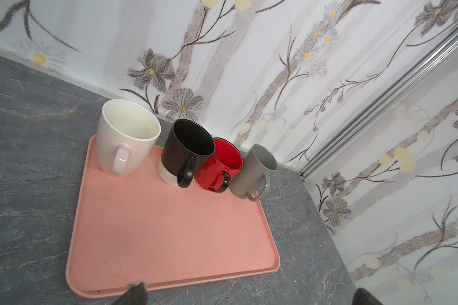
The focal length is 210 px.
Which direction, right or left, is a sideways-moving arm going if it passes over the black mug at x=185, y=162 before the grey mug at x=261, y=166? right
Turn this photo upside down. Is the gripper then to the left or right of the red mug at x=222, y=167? left
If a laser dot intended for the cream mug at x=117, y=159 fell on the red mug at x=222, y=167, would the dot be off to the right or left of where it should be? right
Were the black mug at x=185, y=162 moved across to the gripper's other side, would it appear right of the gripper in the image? yes
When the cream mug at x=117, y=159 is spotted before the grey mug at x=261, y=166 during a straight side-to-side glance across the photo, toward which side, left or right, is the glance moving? right
